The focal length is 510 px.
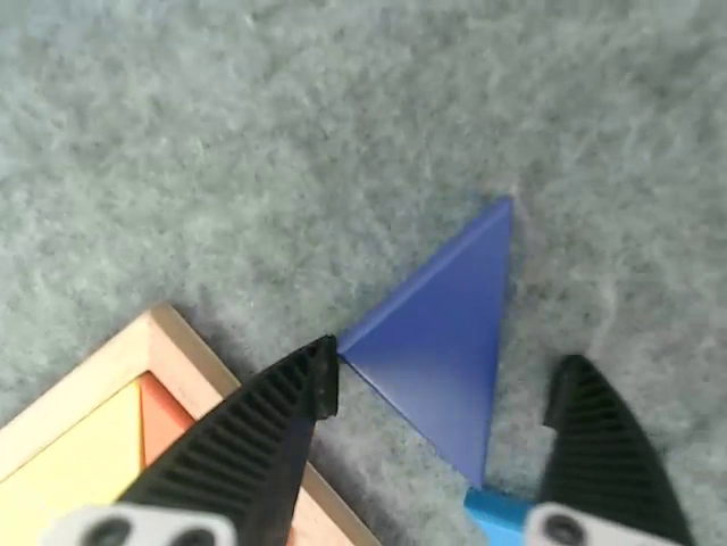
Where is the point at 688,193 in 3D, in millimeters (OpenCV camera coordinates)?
(66, -17, 108)

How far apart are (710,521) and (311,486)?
10.0 centimetres

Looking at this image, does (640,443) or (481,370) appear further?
(481,370)

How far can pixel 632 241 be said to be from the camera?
11.2 cm

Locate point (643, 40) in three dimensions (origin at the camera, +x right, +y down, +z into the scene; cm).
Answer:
(5.4, -4.6, 10.2)

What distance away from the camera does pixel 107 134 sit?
12.4 cm

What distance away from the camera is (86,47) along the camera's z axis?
11.8 cm

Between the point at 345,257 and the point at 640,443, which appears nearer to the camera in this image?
the point at 640,443

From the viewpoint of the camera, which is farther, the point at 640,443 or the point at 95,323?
the point at 95,323

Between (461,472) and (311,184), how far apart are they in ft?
0.264

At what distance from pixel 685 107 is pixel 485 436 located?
8.5 cm

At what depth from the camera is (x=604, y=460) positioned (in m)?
0.091

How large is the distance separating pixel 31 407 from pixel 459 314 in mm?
117

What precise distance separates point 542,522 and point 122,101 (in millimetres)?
123

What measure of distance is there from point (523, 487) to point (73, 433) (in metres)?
0.118

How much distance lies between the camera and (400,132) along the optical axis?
113mm

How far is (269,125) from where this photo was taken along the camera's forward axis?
0.388 ft

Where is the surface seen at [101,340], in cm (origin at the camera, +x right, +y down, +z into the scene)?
(-7.2, 1.8, 13.7)

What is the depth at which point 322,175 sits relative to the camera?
0.391ft

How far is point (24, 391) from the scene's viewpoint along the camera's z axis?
14.3 centimetres

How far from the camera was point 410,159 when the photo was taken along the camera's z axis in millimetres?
114
